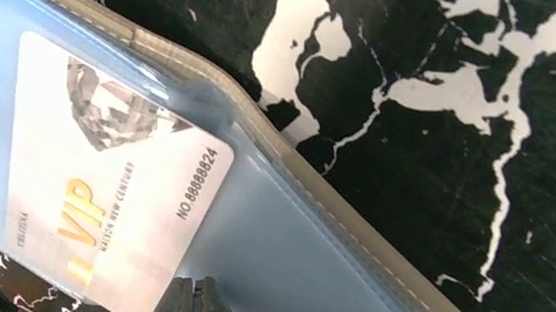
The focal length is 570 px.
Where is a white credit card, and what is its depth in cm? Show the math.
Location: (119, 169)
Edges: (12, 140), (190, 239)
Apparent span = sqrt((190 - 12)^2 + (239 - 140)^2) = 204 px
Actual span ≈ 5.4 cm
Depth = focal length * actual span / apparent span = 570 * 5.4 / 204 = 15.1 cm
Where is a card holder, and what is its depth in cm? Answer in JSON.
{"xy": [332, 300], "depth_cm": 13.5}
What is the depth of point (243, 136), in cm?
12.1
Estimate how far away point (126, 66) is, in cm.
12.1
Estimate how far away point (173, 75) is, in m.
0.12
